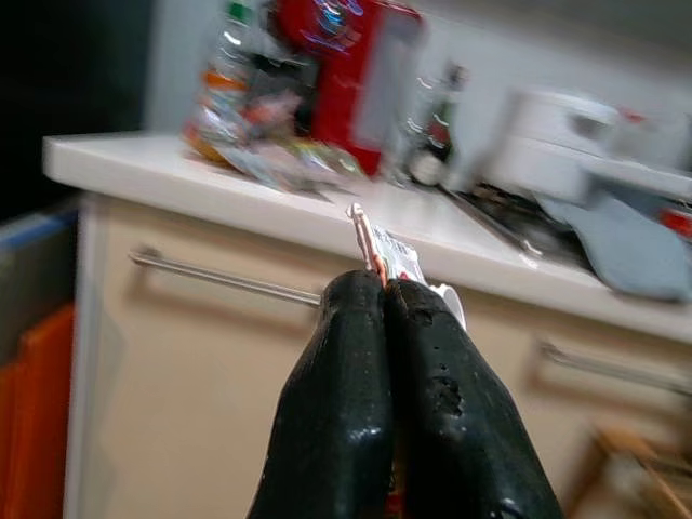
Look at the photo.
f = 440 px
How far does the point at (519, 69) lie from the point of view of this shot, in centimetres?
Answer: 90.0 cm
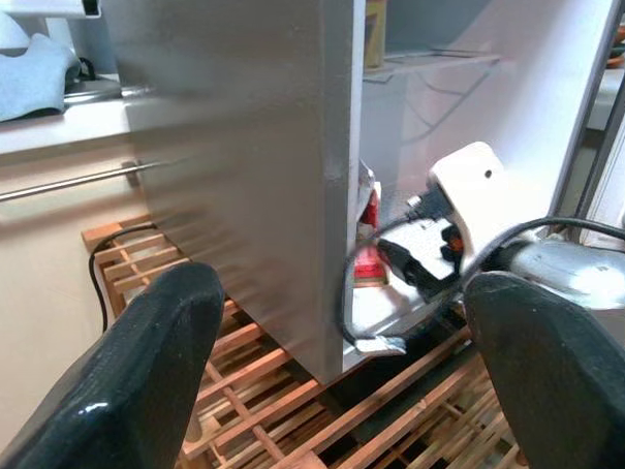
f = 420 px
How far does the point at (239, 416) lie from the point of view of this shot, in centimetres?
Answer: 35.5 cm
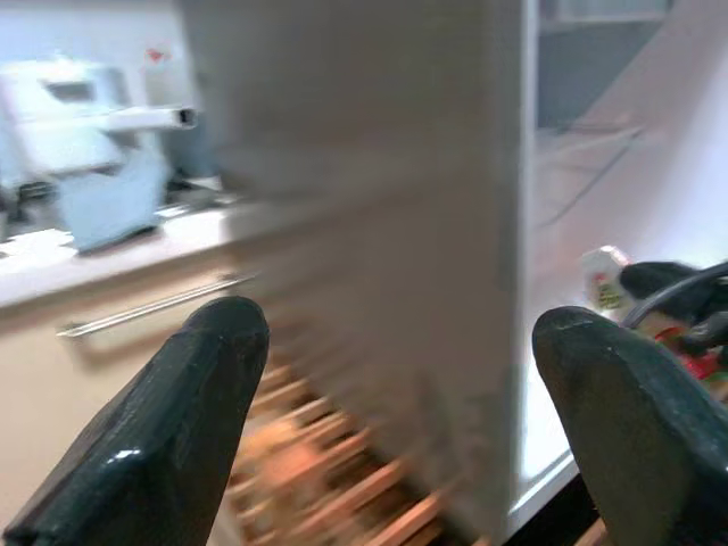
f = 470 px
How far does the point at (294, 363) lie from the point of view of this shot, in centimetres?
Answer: 52.3 cm
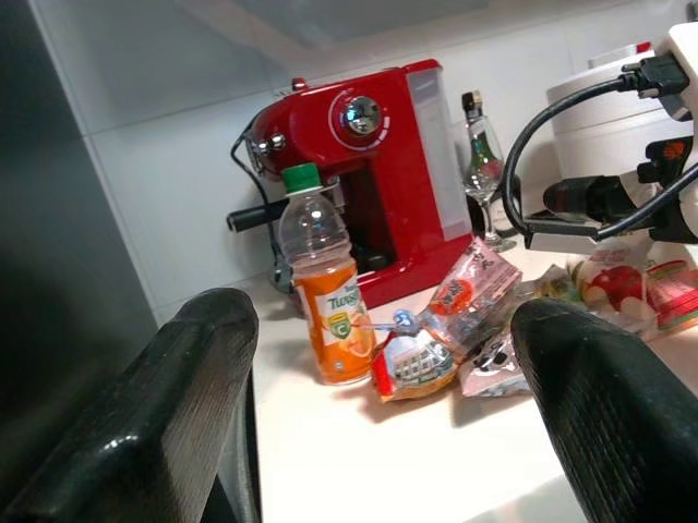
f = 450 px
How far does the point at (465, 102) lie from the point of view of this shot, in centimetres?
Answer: 72.1 cm
